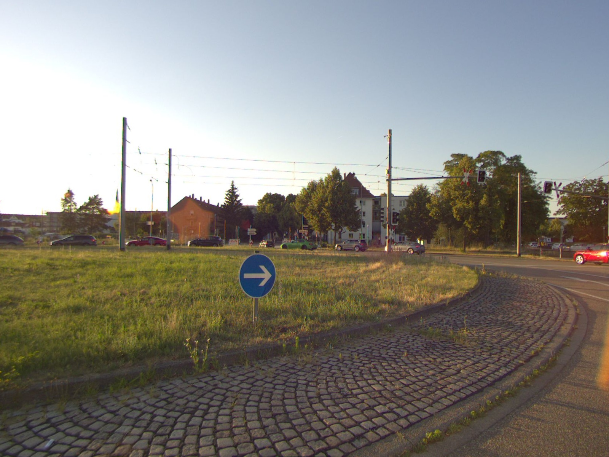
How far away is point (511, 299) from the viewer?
27.5 ft

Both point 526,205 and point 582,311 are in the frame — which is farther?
point 526,205

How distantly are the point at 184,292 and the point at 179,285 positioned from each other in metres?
0.88

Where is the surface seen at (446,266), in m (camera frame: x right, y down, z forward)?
(5.78, 1.46, 15.31)

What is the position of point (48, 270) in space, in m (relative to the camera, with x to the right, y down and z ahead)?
(-6.74, 1.07, 9.77)

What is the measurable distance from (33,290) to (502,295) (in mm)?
9960

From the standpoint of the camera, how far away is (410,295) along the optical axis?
7.54 metres

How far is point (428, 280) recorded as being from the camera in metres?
10.3

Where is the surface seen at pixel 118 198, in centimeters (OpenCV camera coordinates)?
(-1199, -184, 2396)

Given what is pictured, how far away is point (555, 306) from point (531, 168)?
201 feet

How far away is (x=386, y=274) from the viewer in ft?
38.6

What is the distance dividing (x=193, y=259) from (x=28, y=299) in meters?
7.88

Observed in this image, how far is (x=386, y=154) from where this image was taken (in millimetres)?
26311

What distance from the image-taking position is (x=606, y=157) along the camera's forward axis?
107 ft

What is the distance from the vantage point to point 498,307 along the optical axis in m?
7.48

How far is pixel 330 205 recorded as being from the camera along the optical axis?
56.2 m

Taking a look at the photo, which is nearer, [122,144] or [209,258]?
[209,258]

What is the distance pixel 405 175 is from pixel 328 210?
29.8 meters

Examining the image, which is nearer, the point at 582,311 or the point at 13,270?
the point at 582,311

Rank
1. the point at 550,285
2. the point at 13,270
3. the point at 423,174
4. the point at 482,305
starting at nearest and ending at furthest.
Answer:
1. the point at 482,305
2. the point at 13,270
3. the point at 550,285
4. the point at 423,174

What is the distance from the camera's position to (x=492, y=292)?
30.4 ft

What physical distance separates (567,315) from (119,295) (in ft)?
26.9

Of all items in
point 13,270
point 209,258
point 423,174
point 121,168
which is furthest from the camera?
point 423,174
